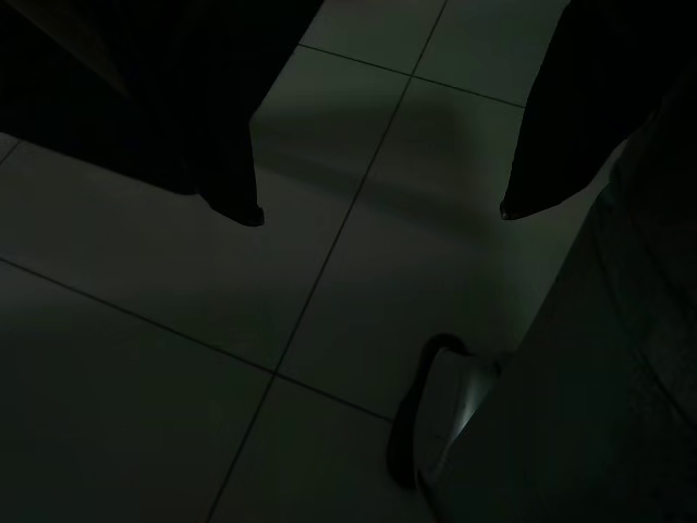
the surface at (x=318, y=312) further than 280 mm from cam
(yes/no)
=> yes
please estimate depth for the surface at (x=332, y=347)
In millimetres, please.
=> ~584 mm
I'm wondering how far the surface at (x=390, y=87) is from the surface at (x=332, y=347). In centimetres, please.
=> ~47.2 cm
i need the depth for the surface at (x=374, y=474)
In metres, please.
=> ~0.522 m
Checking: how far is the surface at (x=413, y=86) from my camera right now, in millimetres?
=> ~762 mm
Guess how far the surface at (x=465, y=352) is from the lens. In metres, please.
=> ~0.573 m
